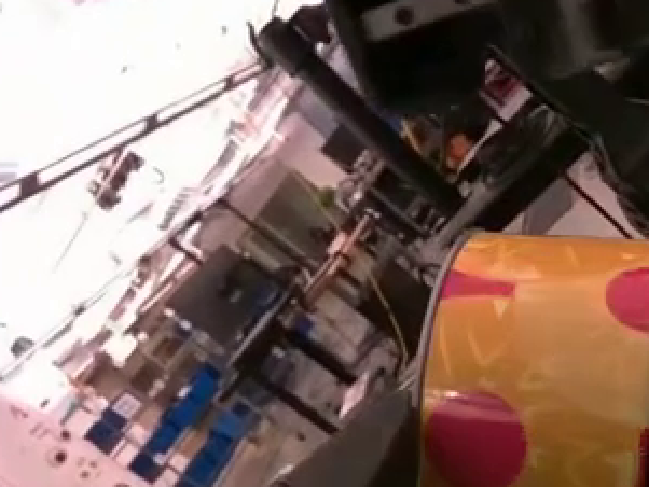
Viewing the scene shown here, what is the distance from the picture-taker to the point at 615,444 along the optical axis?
0.277 ft

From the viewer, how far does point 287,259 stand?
191.97 inches

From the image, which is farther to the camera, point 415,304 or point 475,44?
point 415,304

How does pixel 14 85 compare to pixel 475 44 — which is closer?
pixel 475 44

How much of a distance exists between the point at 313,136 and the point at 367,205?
600 mm

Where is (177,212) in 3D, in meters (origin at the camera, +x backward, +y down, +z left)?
(-5.059, -0.201, 0.967)

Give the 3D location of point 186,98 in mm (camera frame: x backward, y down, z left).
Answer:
(-5010, -961, 887)

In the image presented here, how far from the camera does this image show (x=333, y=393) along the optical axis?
15.285ft

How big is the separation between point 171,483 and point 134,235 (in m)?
1.79

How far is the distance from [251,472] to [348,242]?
1861mm

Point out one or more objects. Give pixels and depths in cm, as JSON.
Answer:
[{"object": "can", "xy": [542, 419], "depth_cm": 8.8}]

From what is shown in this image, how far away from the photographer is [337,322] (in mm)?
4673

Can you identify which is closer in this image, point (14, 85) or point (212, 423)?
point (14, 85)

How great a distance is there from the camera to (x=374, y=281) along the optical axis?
4638 millimetres

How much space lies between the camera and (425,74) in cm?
21.8

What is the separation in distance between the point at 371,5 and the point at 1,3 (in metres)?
4.33

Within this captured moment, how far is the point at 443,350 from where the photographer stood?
0.317 feet

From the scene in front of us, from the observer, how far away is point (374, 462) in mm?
78
